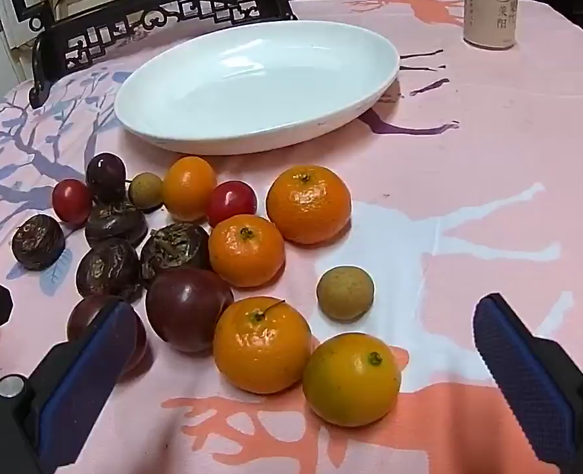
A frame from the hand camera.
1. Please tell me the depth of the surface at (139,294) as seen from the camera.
Roughly 20.8 cm.
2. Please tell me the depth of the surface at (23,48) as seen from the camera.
Roughly 117.7 cm.
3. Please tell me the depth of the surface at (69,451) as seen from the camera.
Roughly 7.0 cm.
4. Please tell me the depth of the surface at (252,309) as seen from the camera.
Roughly 15.7 cm.
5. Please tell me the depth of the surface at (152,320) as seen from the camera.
Roughly 16.7 cm.
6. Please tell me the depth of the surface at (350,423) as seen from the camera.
Roughly 13.6 cm.
